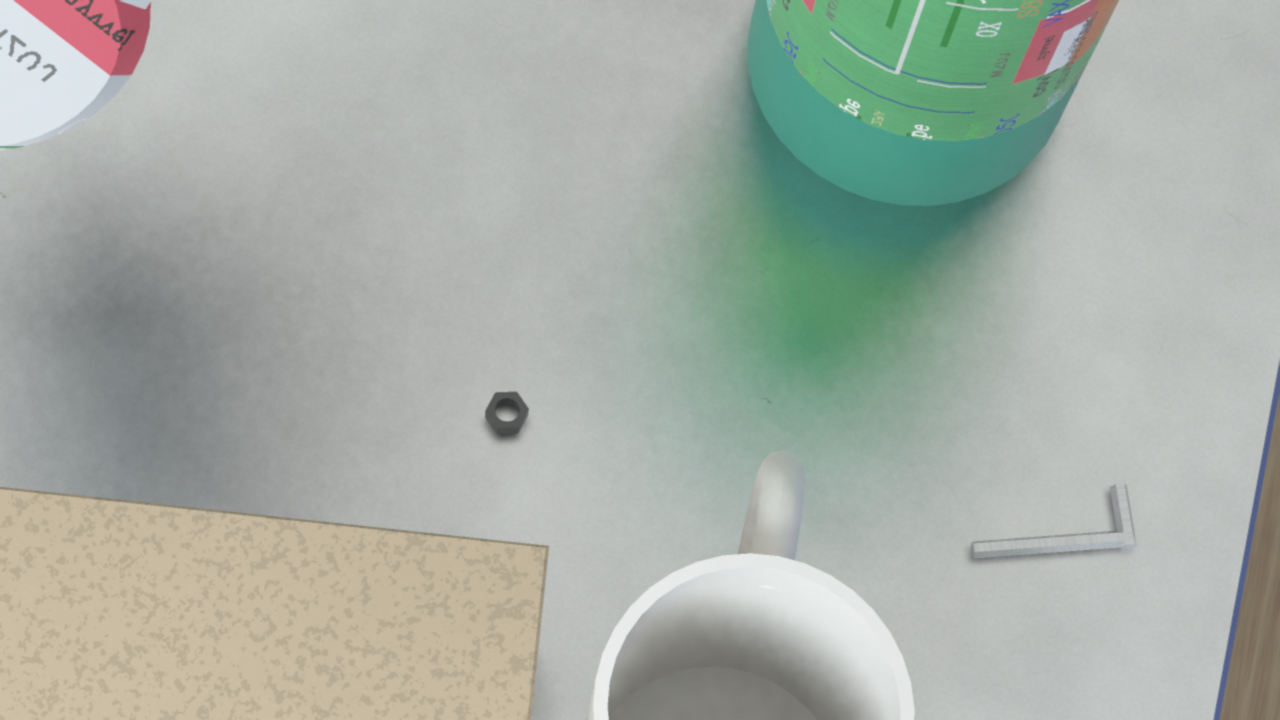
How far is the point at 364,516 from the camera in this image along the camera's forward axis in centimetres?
69.3

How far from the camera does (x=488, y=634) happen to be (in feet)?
1.977

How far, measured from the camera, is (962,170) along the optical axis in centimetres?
71.7

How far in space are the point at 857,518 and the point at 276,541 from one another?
16.5 cm

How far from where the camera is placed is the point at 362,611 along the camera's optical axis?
0.602m

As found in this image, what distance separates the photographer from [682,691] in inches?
26.73

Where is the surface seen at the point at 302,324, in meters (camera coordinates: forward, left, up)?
(0.710, 0.086, 0.009)

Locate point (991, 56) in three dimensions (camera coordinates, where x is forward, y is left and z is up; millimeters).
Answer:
(655, -83, 72)

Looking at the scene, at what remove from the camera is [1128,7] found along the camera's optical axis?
2.500 feet

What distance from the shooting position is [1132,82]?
2.472 ft

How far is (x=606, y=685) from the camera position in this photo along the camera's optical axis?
0.591 meters

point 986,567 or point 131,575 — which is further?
point 986,567

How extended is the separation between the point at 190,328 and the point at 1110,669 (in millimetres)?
248

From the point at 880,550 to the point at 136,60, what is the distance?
263 millimetres

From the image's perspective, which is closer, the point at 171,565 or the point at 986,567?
the point at 171,565

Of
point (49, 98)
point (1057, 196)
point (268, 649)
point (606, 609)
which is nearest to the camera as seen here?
point (49, 98)

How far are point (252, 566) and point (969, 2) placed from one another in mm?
205
